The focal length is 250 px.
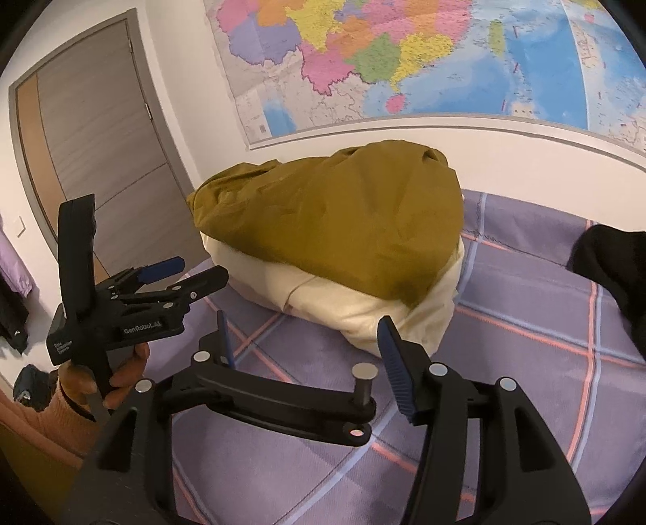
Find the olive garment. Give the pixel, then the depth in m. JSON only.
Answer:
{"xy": [335, 218], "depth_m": 0.215}

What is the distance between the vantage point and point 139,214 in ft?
3.478

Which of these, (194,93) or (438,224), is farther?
(194,93)

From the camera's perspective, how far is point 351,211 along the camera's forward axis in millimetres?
213

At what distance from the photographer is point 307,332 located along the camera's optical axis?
256 mm

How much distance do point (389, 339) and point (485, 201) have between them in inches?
11.38

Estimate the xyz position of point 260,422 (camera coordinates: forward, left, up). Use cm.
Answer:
(7.1, 2.2, -5.4)

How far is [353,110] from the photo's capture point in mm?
368

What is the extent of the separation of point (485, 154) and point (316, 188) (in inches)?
9.31

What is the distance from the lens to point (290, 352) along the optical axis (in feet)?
0.791

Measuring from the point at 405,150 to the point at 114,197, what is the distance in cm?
138.4

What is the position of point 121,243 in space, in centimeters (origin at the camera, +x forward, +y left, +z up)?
(101.3, 109.3, 10.8)

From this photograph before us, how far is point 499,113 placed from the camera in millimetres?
207

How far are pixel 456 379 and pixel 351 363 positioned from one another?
152 mm

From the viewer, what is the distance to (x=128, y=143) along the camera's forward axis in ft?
2.927

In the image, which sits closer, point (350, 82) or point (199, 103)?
point (350, 82)

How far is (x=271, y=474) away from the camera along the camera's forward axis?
0.143m

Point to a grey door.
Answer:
[93,141]

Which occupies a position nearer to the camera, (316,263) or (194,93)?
(316,263)
